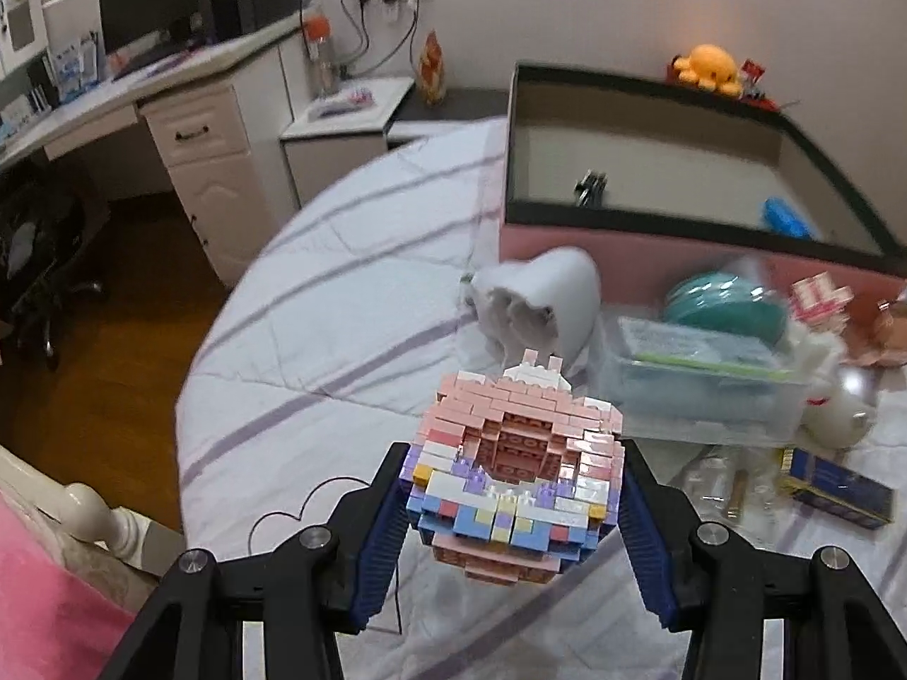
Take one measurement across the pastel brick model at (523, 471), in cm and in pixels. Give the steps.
Actual span ≈ 5.0 cm
Endpoints: (418, 429), (616, 509)
Span in the image = √((616 - 418)² + (509 - 429)²) = 214 px
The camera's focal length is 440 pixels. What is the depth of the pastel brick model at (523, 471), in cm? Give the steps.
Depth = focal length · actual span / span in the image = 440 · 5.0 / 214 = 10.3 cm
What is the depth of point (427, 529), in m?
0.087
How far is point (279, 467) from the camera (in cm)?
16.1
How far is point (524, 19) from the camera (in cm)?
103.2
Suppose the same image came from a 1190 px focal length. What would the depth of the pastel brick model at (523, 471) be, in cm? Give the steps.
Depth = focal length · actual span / span in the image = 1190 · 5.0 / 214 = 27.8 cm
